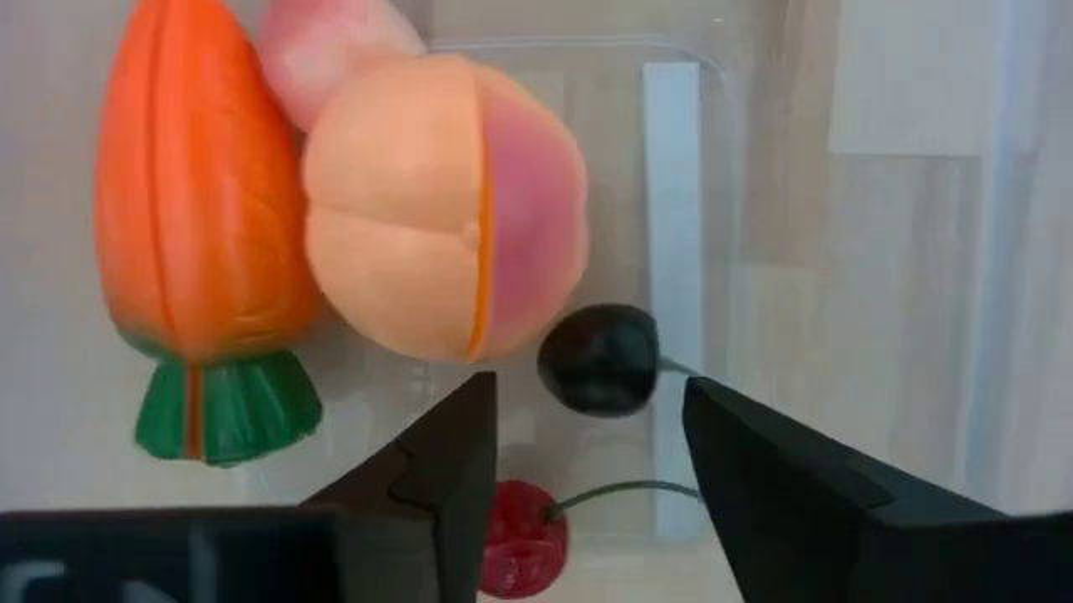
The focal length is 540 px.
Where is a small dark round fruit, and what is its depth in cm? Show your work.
Location: (597, 360)
Edges: (539, 360), (659, 360)
Size in the image = 659 - 539 = 120 px
Real size ≈ 2.6 cm
Distance = focal length · real size / size in the image = 540 · 2.6 / 120 = 11.7 cm
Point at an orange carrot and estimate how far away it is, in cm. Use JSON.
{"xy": [207, 282], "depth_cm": 9.4}
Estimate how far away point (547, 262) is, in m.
0.091
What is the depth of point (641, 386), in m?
0.117
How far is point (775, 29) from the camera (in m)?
0.119
